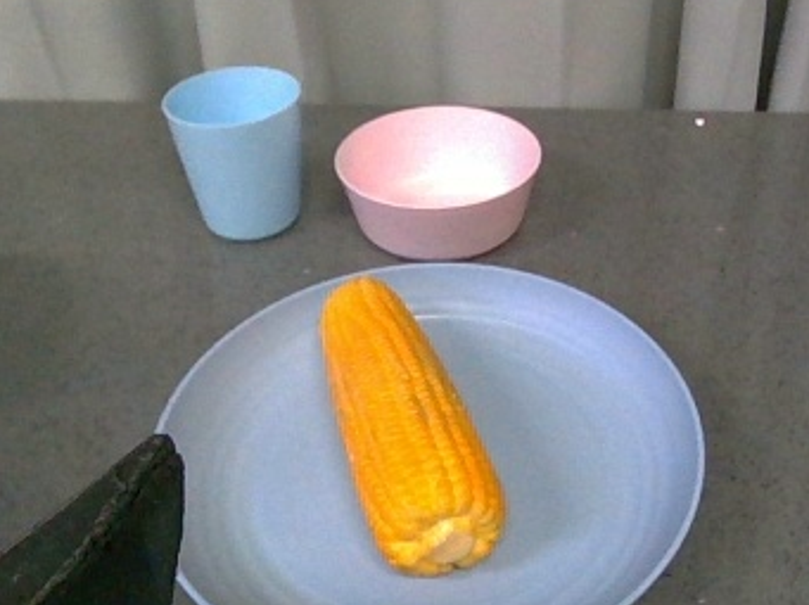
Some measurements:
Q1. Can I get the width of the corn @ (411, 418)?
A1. Maybe 50 mm.

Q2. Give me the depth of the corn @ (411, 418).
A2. About 365 mm from the camera.

